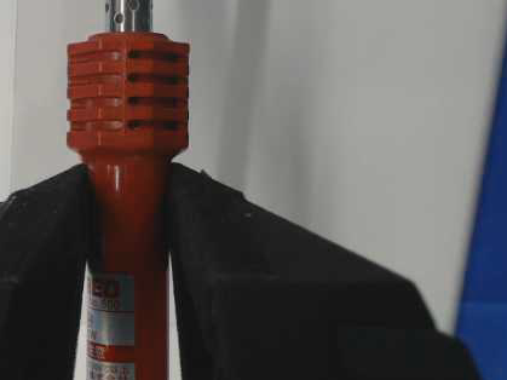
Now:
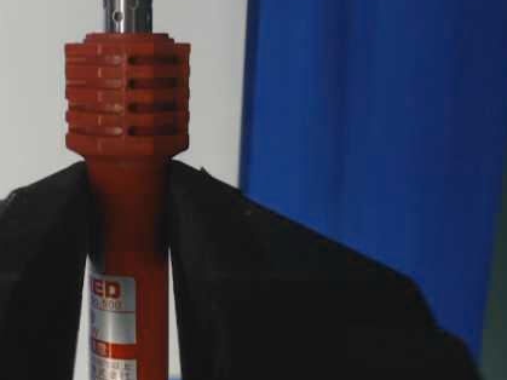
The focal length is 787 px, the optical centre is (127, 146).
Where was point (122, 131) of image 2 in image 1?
moved
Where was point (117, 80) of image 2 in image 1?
moved
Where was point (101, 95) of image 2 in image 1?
moved
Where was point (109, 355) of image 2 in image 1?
moved
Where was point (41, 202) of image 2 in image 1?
on the gripper
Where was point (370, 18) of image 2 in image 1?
out of view
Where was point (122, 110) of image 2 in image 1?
moved
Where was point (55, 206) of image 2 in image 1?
on the gripper
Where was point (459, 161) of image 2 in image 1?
out of view
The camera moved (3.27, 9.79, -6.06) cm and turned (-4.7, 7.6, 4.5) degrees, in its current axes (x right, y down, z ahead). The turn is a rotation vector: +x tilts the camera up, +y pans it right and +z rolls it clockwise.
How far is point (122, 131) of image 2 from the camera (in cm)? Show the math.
In image 1: it moved, so can't triangulate
Depth ≈ 14.8 cm
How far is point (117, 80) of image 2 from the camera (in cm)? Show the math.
In image 1: it moved, so can't triangulate
Depth ≈ 14.7 cm
